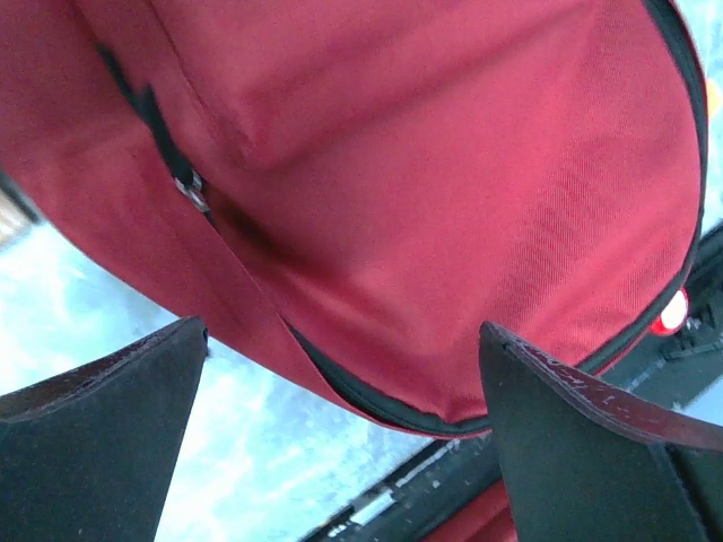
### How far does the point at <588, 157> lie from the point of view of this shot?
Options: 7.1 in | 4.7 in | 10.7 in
10.7 in

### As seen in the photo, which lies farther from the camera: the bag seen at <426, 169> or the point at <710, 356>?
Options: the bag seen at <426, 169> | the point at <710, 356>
the point at <710, 356>

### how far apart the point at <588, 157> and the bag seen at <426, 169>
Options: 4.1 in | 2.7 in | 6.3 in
4.1 in

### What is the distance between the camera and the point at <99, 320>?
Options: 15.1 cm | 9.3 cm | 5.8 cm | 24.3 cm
24.3 cm

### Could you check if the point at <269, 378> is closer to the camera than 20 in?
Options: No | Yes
Yes

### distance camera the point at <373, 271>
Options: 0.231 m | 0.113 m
0.231 m

